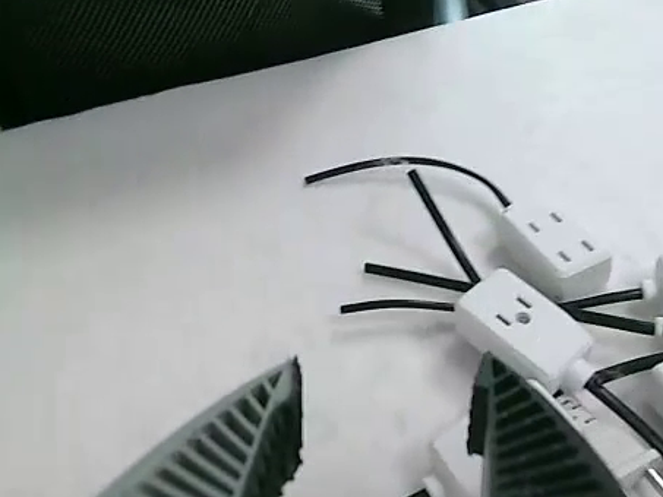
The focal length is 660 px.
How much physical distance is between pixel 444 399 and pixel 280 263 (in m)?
0.116

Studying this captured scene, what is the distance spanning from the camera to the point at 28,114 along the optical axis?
0.552m

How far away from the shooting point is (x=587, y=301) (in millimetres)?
282

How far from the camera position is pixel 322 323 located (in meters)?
0.310

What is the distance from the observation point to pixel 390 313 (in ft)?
1.005

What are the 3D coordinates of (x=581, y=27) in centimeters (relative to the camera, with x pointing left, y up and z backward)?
(-16.7, 14.8, -44.3)

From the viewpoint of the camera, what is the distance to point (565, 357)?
247mm

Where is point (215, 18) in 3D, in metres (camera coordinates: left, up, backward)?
(0.084, 0.167, -0.482)

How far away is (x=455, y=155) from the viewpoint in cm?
37.6

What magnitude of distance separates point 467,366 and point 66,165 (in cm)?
30.1

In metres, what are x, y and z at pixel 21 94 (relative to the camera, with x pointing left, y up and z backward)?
(0.245, 0.122, -0.529)

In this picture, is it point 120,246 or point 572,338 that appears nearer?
point 572,338

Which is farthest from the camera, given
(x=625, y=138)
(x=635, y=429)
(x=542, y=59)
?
(x=542, y=59)

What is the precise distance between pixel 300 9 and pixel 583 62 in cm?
20.9

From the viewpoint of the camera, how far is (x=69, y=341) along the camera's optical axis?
33.2 cm

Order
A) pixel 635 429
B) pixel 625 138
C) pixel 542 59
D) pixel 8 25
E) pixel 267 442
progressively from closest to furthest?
pixel 267 442
pixel 635 429
pixel 625 138
pixel 542 59
pixel 8 25

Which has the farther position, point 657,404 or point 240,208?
point 240,208

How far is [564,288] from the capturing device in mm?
282

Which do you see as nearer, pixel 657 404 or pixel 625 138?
pixel 657 404

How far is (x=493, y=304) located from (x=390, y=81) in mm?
224

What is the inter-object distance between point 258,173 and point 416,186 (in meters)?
0.104

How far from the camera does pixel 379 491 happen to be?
24.8 cm

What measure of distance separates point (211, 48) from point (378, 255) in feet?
0.848
